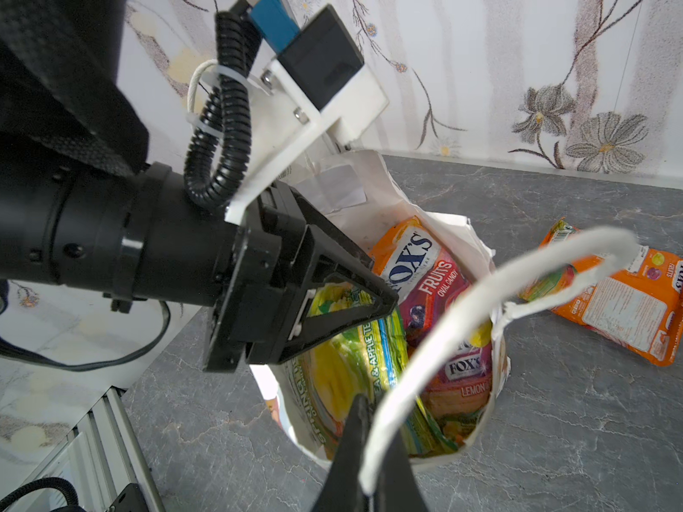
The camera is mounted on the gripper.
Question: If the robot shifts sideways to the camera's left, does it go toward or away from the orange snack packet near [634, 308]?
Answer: Away from

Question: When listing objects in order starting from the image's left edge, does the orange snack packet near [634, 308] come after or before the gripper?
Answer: After

